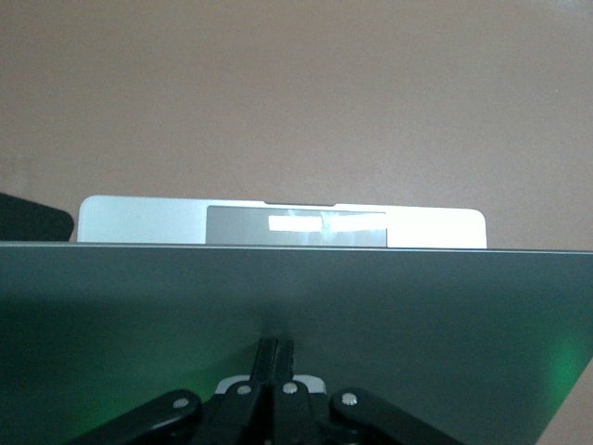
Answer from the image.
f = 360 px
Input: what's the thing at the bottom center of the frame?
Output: black gripper with silver screws
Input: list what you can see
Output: laptop, black gripper, brown surface, dark object at left edge
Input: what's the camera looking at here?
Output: An open laptop on a plain brown surface, seen from behind its dark screen panel, with the black gripper in front and part of a dark object at the left edge.
Input: What's the depth of the spot at (26, 120) in this frame?
Output: 25.2 centimetres
